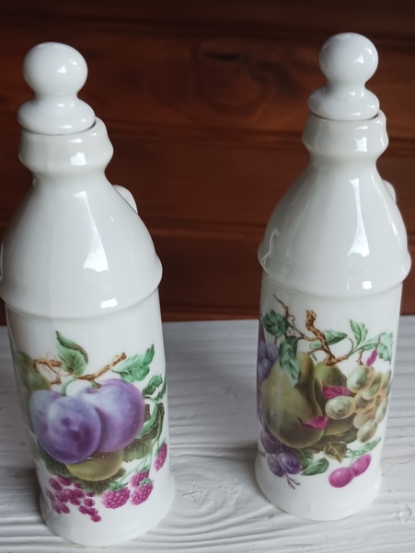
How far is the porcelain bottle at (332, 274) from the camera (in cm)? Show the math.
Opposite edges: (338, 35), (328, 519)
Real size: about 23.9 cm
Apparent size = sqrt((338 - 328)^2 + (519 - 35)^2) = 484 px
Focal length: about 730 px
Distance from the camera = focal length * real size / apparent size = 730 * 23.9 / 484 = 36.0 cm
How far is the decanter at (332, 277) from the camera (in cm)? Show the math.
Opposite edges: (338, 35), (329, 520)
Real size: about 23.9 cm
Apparent size = sqrt((338 - 329)^2 + (520 - 35)^2) = 485 px
Distance from the camera = focal length * real size / apparent size = 730 * 23.9 / 485 = 36.0 cm
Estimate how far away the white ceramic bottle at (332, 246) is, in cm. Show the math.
Opposite edges: (338, 34), (329, 520)
Real size: about 24.0 cm
Apparent size = sqrt((338 - 329)^2 + (520 - 34)^2) = 486 px
Distance from the camera = focal length * real size / apparent size = 730 * 24.0 / 486 = 36.0 cm
